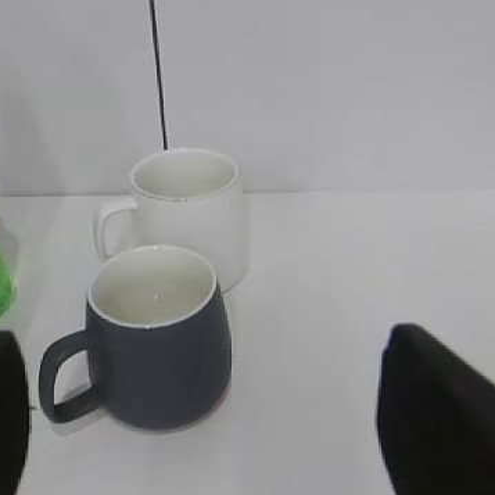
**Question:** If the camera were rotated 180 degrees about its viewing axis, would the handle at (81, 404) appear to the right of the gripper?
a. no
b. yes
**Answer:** b

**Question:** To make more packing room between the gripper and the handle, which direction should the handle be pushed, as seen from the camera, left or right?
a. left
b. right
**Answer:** a

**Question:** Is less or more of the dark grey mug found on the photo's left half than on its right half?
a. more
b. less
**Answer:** a

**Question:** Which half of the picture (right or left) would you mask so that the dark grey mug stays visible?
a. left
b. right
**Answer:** b

